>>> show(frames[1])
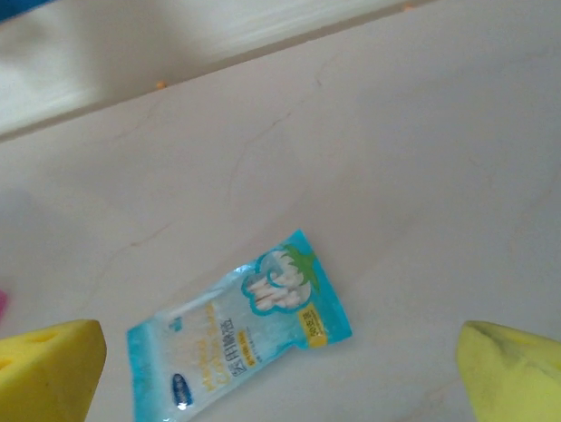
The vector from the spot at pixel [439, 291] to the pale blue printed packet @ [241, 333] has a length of 0.14 m.
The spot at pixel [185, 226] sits 0.33 m from the camera.
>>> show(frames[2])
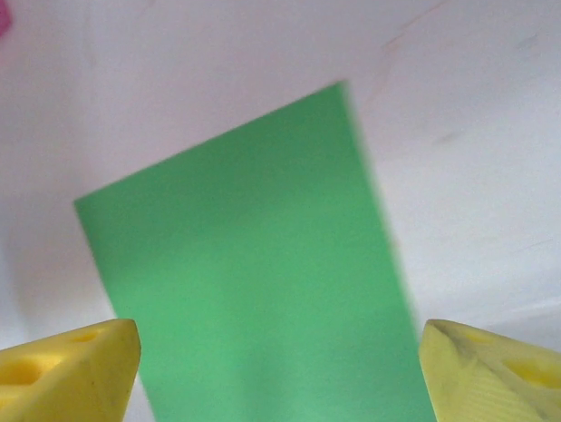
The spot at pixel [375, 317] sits 0.16 m from the camera.
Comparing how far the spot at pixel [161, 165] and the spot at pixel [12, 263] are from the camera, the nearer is the spot at pixel [161, 165].
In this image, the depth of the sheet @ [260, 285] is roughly 0.18 m.
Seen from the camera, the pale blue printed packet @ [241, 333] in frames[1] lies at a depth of 0.25 m.
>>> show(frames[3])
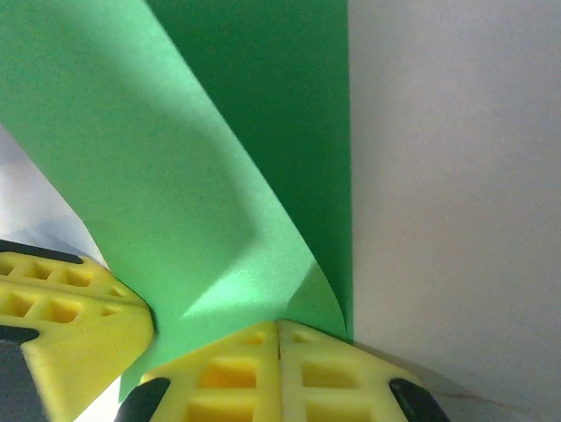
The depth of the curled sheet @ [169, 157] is 0.09 m.
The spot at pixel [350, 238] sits 0.07 m from the camera.
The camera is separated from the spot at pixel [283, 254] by 0.08 m.
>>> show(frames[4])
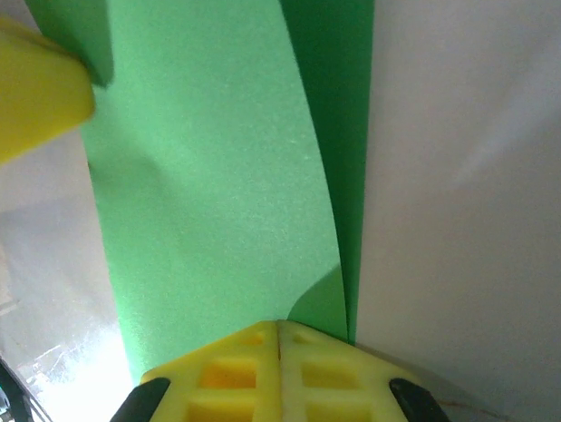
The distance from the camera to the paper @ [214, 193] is 0.09 m.
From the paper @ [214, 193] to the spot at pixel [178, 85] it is 0.03 m.
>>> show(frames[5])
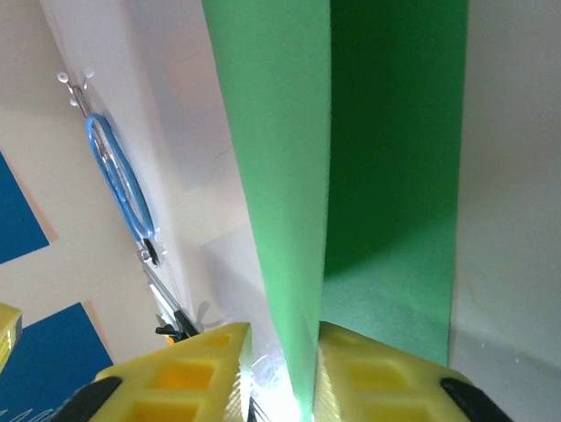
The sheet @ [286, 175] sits 0.11 m from the camera.
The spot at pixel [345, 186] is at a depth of 0.10 m.
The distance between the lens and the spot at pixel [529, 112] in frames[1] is 0.29 m.
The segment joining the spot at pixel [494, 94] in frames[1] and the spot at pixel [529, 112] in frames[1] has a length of 0.03 m.
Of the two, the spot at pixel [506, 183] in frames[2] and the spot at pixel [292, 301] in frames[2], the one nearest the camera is the spot at pixel [506, 183] in frames[2].
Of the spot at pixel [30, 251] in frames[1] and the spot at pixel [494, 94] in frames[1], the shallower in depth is the spot at pixel [494, 94] in frames[1].
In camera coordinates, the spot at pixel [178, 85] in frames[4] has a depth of 0.09 m.
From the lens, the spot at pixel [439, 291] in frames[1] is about 0.24 m away.
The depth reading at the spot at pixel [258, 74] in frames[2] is 0.16 m.
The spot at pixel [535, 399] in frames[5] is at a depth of 0.08 m.
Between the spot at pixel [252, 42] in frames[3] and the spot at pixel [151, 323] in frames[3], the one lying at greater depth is the spot at pixel [151, 323] in frames[3].
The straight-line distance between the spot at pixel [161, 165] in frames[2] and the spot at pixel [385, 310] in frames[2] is 0.14 m.
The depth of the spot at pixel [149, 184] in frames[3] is 0.10 m.
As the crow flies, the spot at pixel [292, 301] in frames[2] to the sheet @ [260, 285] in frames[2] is 0.02 m.
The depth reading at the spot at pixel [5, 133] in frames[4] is 0.08 m.
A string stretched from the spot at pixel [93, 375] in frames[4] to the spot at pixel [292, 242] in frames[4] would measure 0.17 m.
